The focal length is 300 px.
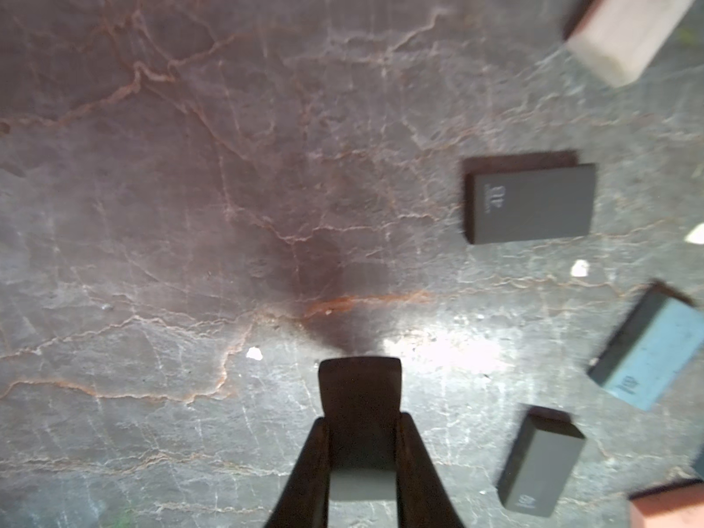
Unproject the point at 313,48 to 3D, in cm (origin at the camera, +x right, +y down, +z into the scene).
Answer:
(-1.3, -7.1, 10.4)

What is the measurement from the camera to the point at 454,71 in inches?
4.11

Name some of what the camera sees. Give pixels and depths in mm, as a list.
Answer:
- dark eraser (359, 388): 86 mm

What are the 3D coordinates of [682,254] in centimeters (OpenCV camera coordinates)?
(13.7, -0.4, 11.7)

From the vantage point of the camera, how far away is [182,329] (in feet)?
0.43

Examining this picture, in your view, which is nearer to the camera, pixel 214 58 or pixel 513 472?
pixel 214 58

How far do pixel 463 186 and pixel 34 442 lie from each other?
228 millimetres

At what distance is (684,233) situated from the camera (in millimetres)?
115

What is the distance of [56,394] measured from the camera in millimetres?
142

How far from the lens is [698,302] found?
12.2 centimetres

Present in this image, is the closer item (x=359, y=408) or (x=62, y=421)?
(x=359, y=408)

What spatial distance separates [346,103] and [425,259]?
0.209 ft

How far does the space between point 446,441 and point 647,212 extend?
0.414ft

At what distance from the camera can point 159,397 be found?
141 mm

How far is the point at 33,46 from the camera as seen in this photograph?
107 millimetres

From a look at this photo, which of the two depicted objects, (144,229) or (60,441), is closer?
(144,229)

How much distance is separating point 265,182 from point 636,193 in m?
0.14

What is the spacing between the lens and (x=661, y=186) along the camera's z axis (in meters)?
0.11
